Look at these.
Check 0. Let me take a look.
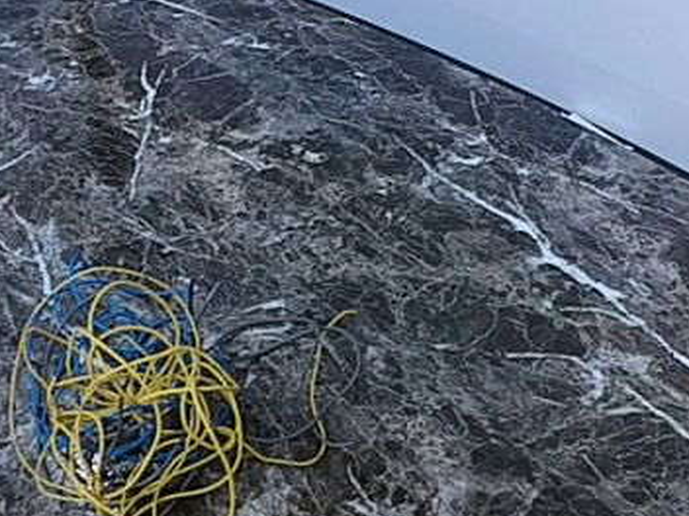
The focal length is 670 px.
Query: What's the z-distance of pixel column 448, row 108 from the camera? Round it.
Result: around 50 cm
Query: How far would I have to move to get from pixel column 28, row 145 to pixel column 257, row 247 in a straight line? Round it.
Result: around 21 cm
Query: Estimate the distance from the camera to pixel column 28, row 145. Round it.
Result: around 46 cm
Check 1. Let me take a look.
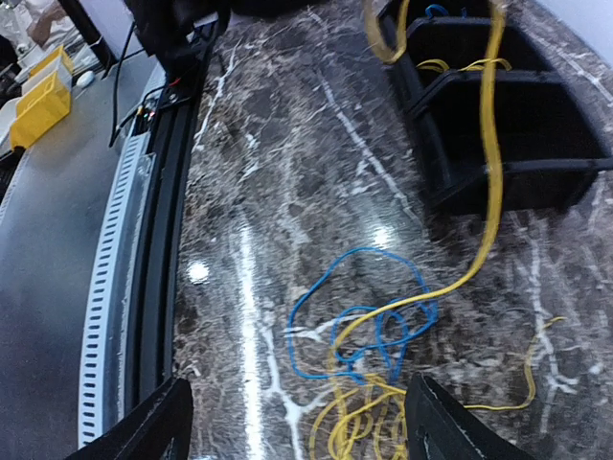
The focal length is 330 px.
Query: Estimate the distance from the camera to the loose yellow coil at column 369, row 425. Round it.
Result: around 22 cm
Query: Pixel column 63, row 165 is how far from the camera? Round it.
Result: around 48 cm
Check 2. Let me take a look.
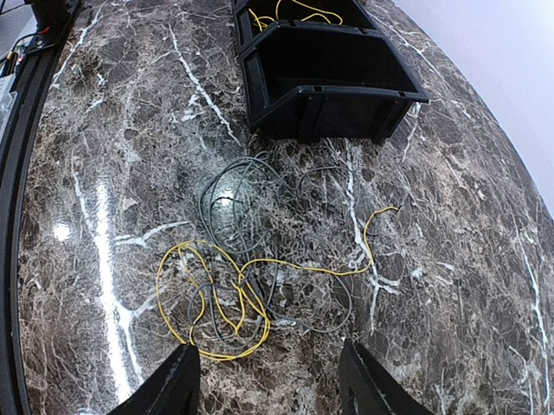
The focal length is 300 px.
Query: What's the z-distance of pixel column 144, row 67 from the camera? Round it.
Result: around 34 cm
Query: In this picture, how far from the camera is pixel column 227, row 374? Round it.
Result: around 20 cm
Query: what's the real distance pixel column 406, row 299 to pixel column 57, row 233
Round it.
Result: around 33 cm
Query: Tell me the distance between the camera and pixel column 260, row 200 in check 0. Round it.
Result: around 43 cm
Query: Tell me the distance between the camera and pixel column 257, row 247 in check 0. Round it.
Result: around 40 cm
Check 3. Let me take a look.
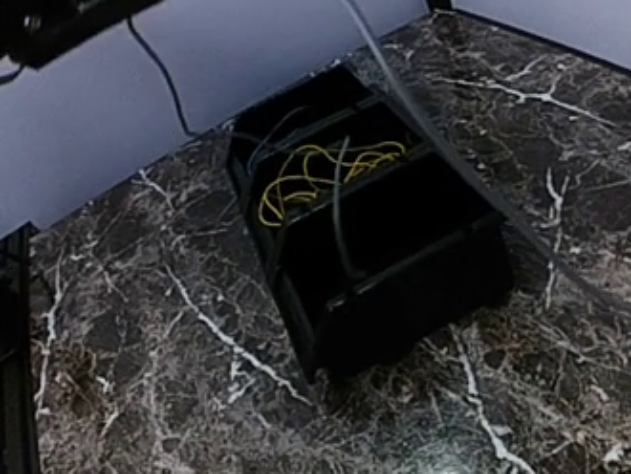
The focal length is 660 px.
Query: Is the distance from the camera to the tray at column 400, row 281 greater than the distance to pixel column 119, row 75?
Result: no
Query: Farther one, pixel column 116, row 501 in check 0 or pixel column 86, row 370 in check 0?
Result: pixel column 86, row 370 in check 0
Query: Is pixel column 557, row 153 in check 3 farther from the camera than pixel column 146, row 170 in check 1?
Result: yes
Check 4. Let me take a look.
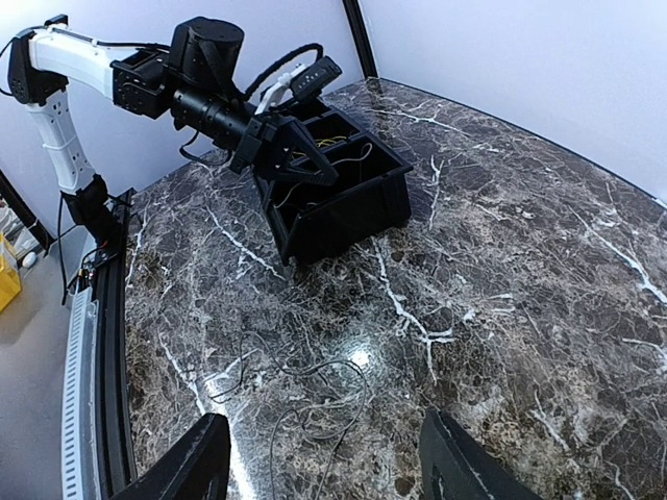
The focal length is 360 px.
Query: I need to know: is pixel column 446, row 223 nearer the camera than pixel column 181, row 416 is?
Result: no
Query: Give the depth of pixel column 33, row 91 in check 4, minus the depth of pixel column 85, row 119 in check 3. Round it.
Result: -52 cm
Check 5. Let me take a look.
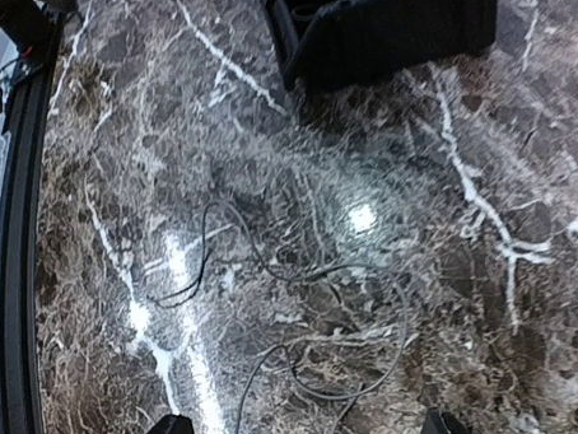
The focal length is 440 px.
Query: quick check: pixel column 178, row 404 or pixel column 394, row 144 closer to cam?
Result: pixel column 178, row 404
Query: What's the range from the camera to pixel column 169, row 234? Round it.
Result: around 30 cm
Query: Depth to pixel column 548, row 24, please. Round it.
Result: around 30 cm
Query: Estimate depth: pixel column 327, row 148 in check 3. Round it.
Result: around 62 cm
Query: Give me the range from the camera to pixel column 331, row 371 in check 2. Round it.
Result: around 21 cm
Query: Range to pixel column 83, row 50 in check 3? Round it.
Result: around 85 cm
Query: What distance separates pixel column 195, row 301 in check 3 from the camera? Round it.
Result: around 62 cm
